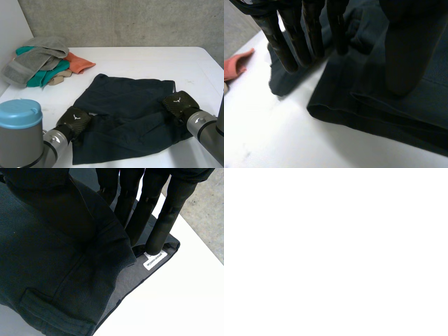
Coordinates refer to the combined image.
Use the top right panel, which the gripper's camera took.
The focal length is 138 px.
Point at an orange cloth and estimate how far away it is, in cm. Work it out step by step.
Pixel: (236, 65)
Edge pixels: (235, 54), (242, 73)
Size in pixels = √((242 - 235)² + (73 - 54)²) = 20 px
Real size ≈ 5.6 cm
Depth = focal length · real size / size in pixels = 138 · 5.6 / 20 = 38.6 cm
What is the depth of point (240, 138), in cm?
21.6
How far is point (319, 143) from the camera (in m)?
0.158
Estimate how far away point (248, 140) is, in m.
0.205
